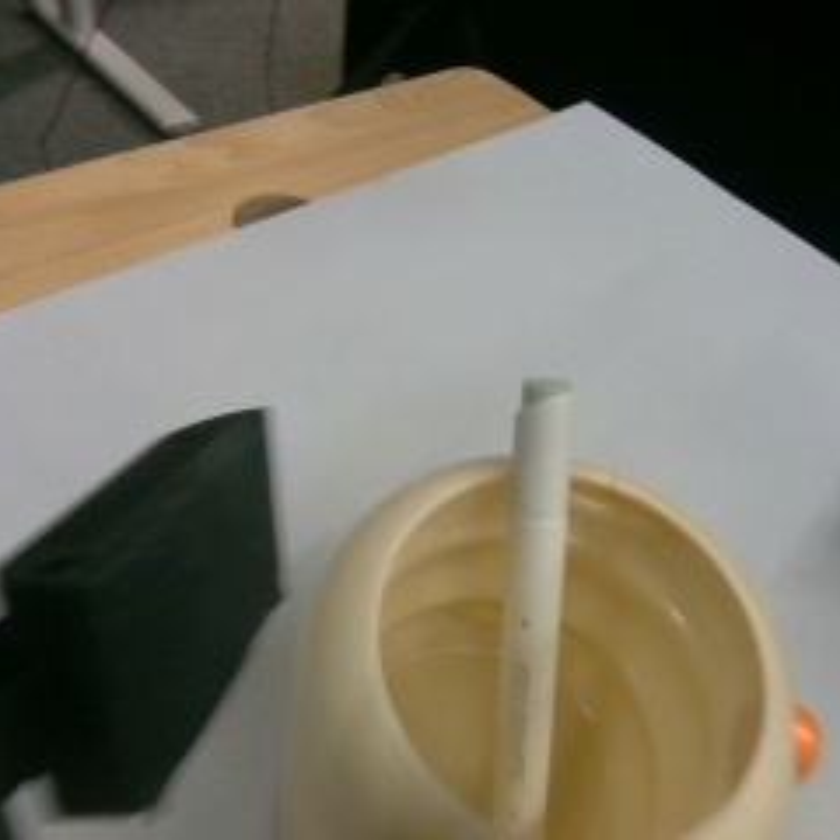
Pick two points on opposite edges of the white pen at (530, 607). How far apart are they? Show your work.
Actual size: about 1.2 cm
Endpoints: (504, 606), (563, 610)
Size in the image = sqrt((563 - 504)^2 + (610 - 606)^2) = 59 px
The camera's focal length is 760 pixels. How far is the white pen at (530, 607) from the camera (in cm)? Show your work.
Distance = focal length * actual size / size in the image = 760 * 1.2 / 59 = 15.5 cm
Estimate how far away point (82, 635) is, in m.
0.063
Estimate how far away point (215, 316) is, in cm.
30.6
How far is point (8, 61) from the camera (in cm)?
147.0
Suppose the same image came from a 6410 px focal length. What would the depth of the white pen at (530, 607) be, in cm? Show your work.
Distance = focal length * actual size / size in the image = 6410 * 1.2 / 59 = 130.4 cm
